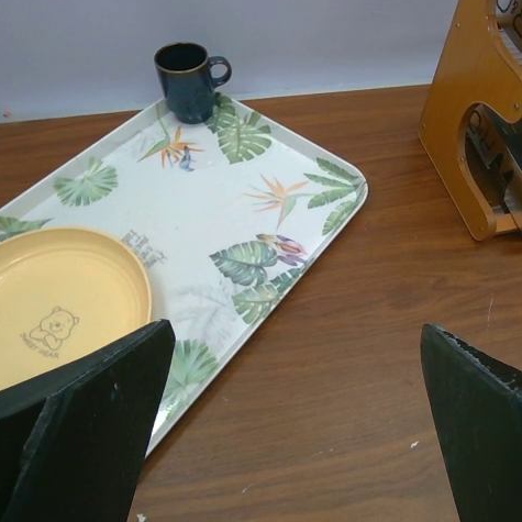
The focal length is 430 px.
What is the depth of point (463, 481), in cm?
10.6
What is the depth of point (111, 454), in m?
0.103
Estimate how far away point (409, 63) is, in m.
0.632
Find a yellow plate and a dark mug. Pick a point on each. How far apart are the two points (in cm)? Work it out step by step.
Yellow plate: pixel (50, 296), depth ≈ 41.4 cm
Dark mug: pixel (184, 63), depth ≈ 52.7 cm
Gap in the image plane ≈ 29.6 cm
Depth gap = 52.7 - 41.4 = 11.3 cm
Distance = sqrt(gap in the image plane^2 + depth gap^2) = sqrt(29.6^2 + 11.3^2) = 31.7 cm
